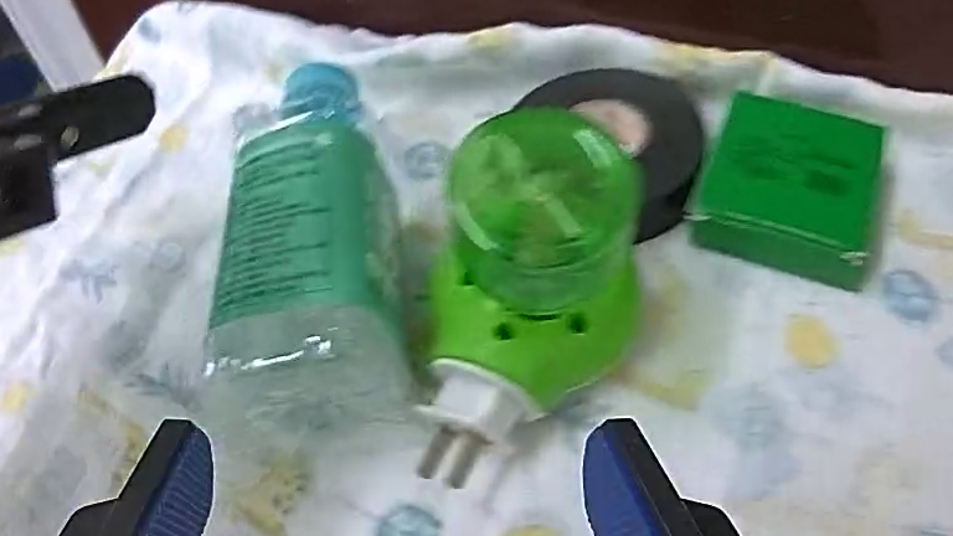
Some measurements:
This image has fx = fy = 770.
> Looking at the green plug-in repeller, how wide is it (centimetres)? Reply in plain English.
Around 5.8cm, I'd say.
> Tell me how far into the scene the small green box at column 787, row 196 sits, measured from the camera. Answer in centimetres. Reply in plain English.
Maybe 21.7cm.
> Estimate, in the real 3D scene, the distance from the small green box at column 787, row 196 to the green plug-in repeller at column 531, row 279. Answer in centimetres. Reply in plain English.
That's roughly 10.4cm.
> Give me the depth of the green plug-in repeller. Answer in centimetres. Reply in plain English.
17.2cm or so.
